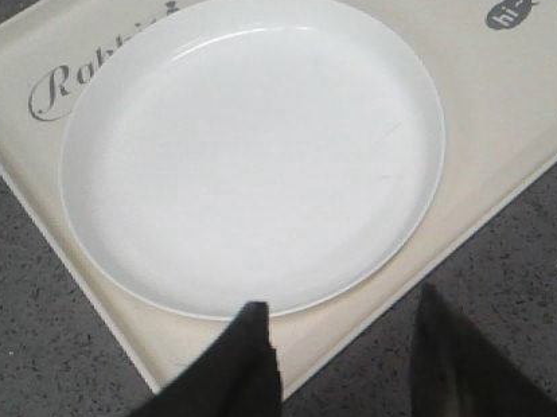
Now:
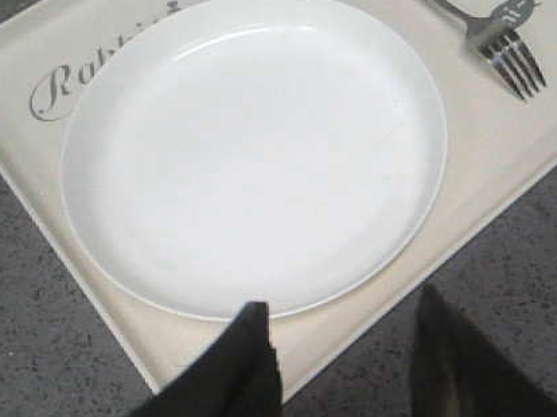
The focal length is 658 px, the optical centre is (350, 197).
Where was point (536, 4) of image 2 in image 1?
[533, 3]
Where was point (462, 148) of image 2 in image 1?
[460, 147]
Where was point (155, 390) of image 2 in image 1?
[155, 390]
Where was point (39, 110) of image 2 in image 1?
[38, 111]
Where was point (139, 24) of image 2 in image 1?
[137, 24]
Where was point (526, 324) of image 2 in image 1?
[524, 323]
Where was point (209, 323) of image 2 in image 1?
[208, 322]
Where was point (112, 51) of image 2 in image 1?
[111, 51]
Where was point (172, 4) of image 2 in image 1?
[171, 4]
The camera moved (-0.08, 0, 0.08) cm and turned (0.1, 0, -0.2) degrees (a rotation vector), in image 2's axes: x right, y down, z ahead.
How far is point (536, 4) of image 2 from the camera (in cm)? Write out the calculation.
Same point in image 1: (533, 3)
Lens distortion: small
Corrected for the turn = (533, 3) rotated by (-0.1, 0, 0.2) degrees = (534, 5)
Parallax in x = 534 - 536 = -2 px, too small to triangulate
Depth ≈ 36.9 cm
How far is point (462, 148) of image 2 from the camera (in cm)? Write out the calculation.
Same point in image 1: (460, 147)
Lens distortion: small
Corrected for the turn = (460, 147) rotated by (-0.1, 0, 0.2) degrees = (460, 149)
Parallax in x = 460 - 462 = -2 px, too small to triangulate
Depth ≈ 32.8 cm
